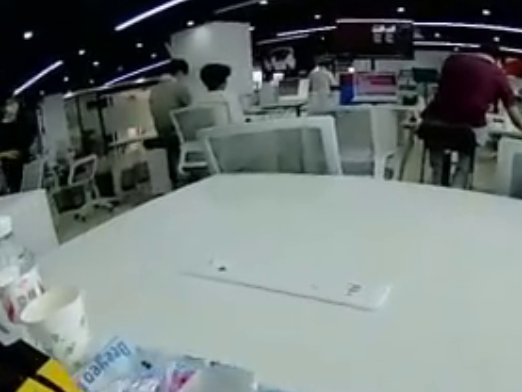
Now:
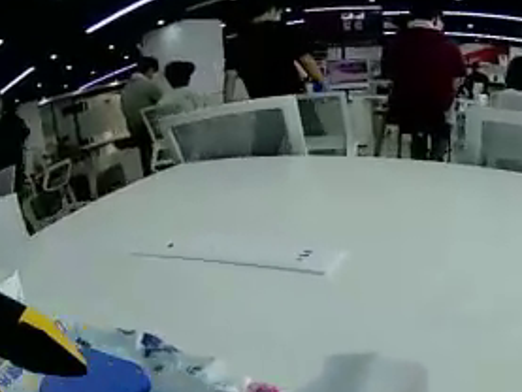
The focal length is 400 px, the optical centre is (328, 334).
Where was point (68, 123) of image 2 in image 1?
[93, 117]
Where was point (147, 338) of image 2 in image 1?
[216, 365]
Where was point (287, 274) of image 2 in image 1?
[337, 307]
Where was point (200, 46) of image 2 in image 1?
[229, 48]
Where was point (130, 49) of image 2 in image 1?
[158, 48]
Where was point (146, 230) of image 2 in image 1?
[191, 248]
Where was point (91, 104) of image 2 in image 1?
[116, 100]
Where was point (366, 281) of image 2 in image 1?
[410, 320]
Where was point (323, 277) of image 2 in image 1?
[371, 314]
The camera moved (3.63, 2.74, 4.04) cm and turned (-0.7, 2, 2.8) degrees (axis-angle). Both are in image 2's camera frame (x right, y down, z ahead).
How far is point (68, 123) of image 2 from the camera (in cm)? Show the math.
Match in image 1: (93, 117)
Lens distortion: too large to triangulate
Depth ≈ 382.2 cm
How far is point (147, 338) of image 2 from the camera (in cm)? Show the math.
Match in image 1: (216, 365)
Lens distortion: too large to triangulate
Depth ≈ 31.9 cm
